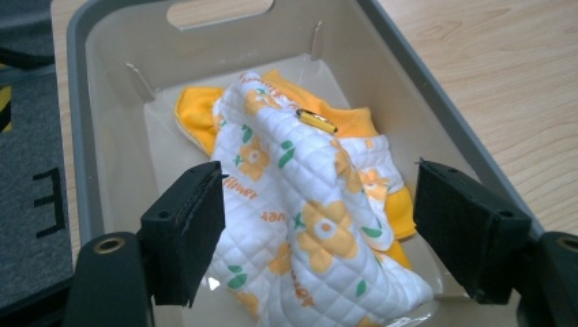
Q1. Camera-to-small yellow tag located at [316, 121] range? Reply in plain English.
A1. Approximately 6.3 in.

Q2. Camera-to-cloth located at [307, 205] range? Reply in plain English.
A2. Approximately 5.2 in.

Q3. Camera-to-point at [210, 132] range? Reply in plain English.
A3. Approximately 9.2 in.

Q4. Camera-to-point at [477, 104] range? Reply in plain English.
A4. Approximately 11.1 in.

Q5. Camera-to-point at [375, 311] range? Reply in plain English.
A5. Approximately 5.4 in.

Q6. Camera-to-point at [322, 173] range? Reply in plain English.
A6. Approximately 5.3 in.

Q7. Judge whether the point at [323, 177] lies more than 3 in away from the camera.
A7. yes

